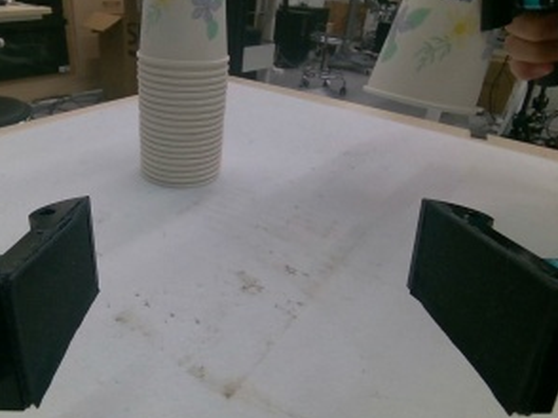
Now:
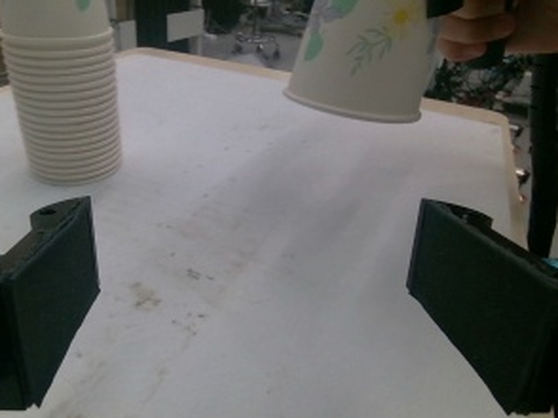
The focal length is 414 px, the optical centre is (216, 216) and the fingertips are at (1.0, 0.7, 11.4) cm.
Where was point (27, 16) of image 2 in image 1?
[165, 41]
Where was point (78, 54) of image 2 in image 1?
[201, 75]
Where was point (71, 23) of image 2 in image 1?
[199, 49]
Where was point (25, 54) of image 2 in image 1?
[157, 72]
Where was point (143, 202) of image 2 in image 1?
[241, 207]
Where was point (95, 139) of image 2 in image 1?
[203, 149]
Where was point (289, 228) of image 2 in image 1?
[373, 240]
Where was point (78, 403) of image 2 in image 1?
[201, 357]
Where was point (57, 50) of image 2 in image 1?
[184, 71]
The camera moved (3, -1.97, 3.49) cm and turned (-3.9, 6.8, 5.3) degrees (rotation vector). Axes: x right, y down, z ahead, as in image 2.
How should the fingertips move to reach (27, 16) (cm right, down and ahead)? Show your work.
Same point in image 1: (165, 41)
Lens distortion: small
With the camera's turn undone = (165, 41) rotated by (3.9, -6.8, -5.3) degrees = (93, 10)
Shift in x = 93 - 27 = 66 px
Pixels from centre = 93 - 216 = -123 px
Depth = (focal length * move right - pixels from centre * move ahead) / shift = (414 * 3 - (-123) * 3.49) / 66 = (1242 - (-429.27)) / 66 = 1671.27 / 66 = 25.3 cm
Right of the camera: about -11.7 cm
Down from the camera: about -12.4 cm
Offset = (right, down, depth) - fingertips = (-11.7, -12.4, 25.3) - (1.0, 0.7, 11.4) = (-12.7, -13.1, 13.9) cm
Between the fingers? no
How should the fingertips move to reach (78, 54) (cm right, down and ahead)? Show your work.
Same point in image 1: (201, 75)
Lens distortion: small
With the camera's turn undone = (201, 75) rotated by (3.9, -6.8, -5.3) degrees = (135, 45)
Shift in x = 135 - 78 = 57 px
Pixels from centre = 135 - 216 = -81 px
Depth = (focal length * move right - pixels from centre * move ahead) / shift = (414 * 3 - (-81) * 3.49) / 57 = (1242 - (-282.69)) / 57 = 1524.69 / 57 = 26.7 cm
Right of the camera = (x - centre x) * depth / focal length = (78 - 216) * 26.7 / 414 = -8.9 cm
Down from the camera = (y - centre y) * depth / focal length = (54 - 216) * 26.7 / 414 = -10.4 cm
Offset = (right, down, depth) - fingertips = (-8.9, -10.4, 26.7) - (1.0, 0.7, 11.4) = (-9.9, -11.1, 15.3) cm
Between the fingers? no
